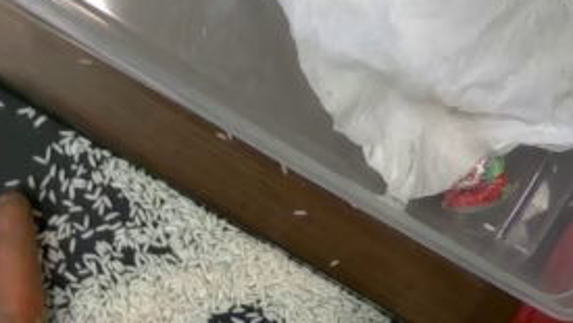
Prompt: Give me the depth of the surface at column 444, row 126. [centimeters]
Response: Its depth is about 32.5 centimeters.

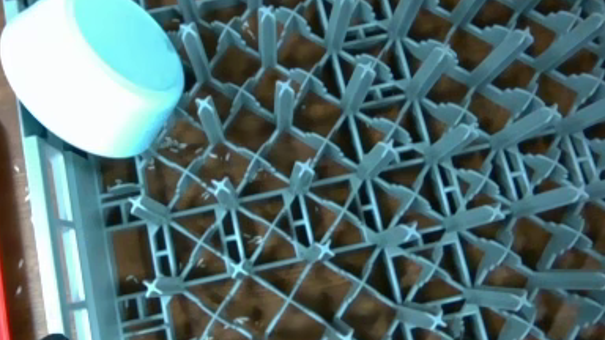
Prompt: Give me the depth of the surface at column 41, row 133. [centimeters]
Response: Its depth is about 30.5 centimeters.

